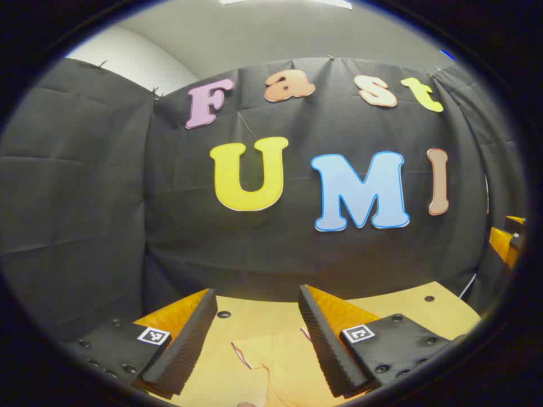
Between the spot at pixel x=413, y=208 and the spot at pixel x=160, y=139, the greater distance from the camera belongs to the spot at pixel x=160, y=139.
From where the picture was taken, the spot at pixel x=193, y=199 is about eighty centimetres away.
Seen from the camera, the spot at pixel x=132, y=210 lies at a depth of eighty-one centimetres.
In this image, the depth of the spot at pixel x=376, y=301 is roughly sixty centimetres.
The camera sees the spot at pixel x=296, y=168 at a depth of seventy-four centimetres.
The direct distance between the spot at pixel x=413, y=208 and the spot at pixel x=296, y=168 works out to fifty-seven centimetres.
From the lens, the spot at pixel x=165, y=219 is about eighty-two centimetres away.
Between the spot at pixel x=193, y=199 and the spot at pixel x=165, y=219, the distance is twenty-one centimetres.
